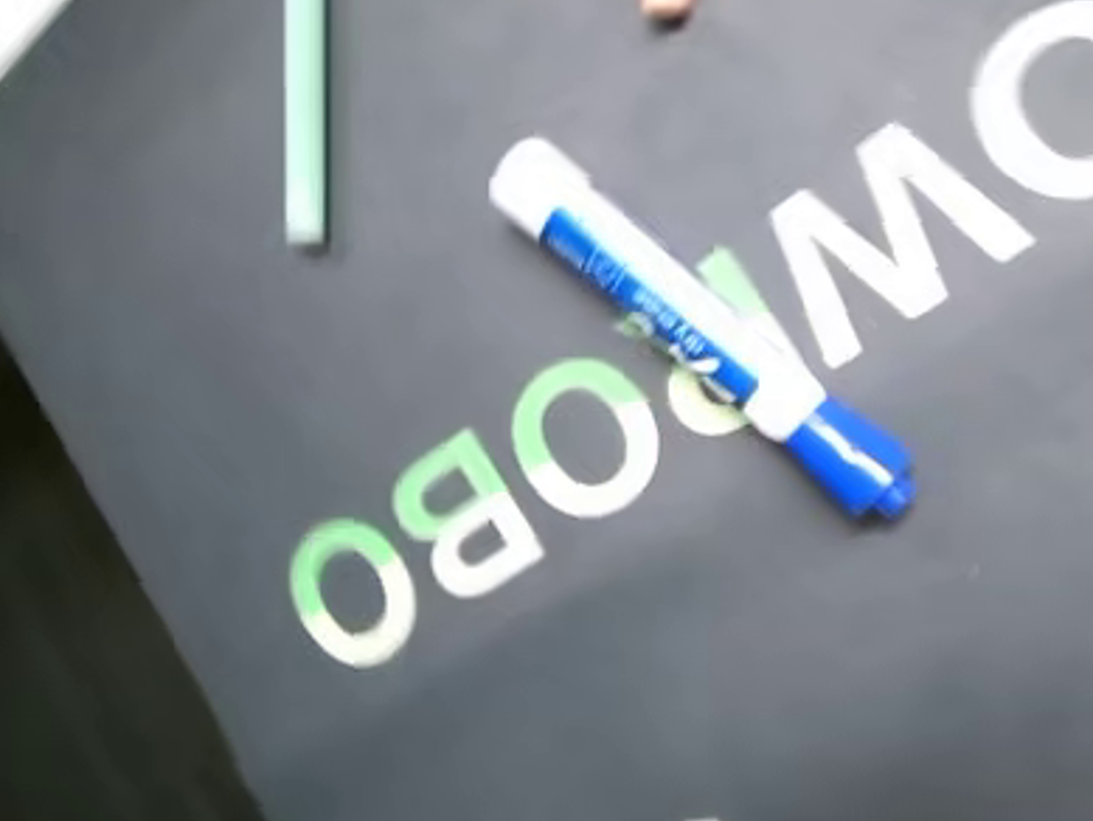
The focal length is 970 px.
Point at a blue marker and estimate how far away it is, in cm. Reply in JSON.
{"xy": [701, 324], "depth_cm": 21.8}
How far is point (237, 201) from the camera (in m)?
0.274
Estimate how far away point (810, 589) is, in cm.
23.3
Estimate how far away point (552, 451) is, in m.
0.250
